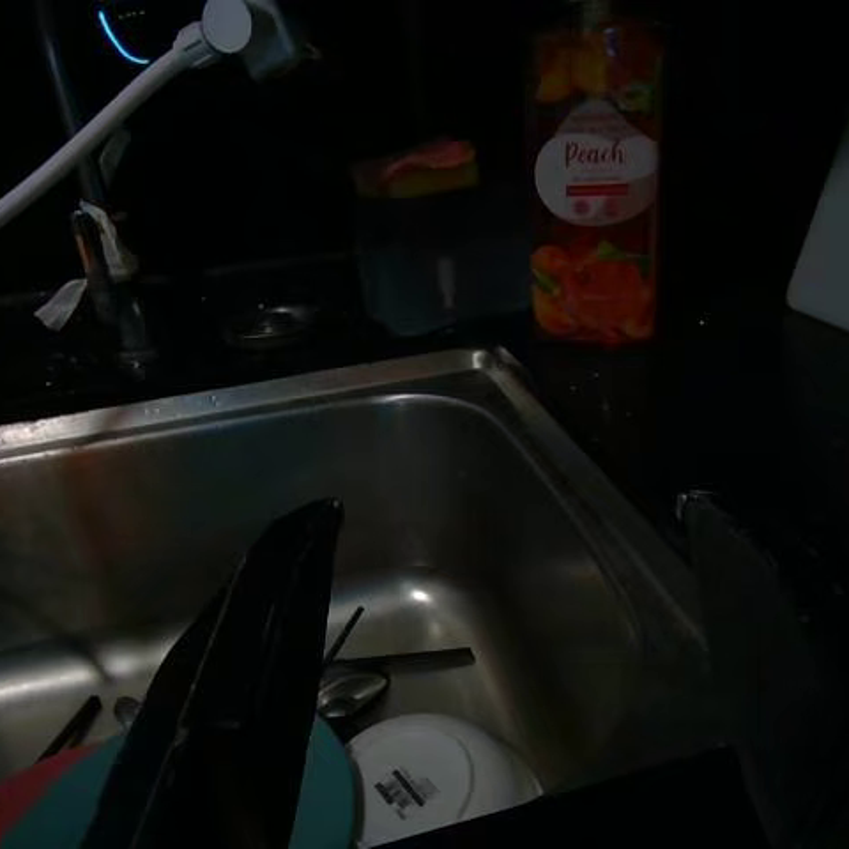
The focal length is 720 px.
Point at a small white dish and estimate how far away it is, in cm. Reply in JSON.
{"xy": [437, 775], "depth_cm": 41.2}
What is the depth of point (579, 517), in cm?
38.0
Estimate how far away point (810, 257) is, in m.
0.53
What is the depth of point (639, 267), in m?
0.48
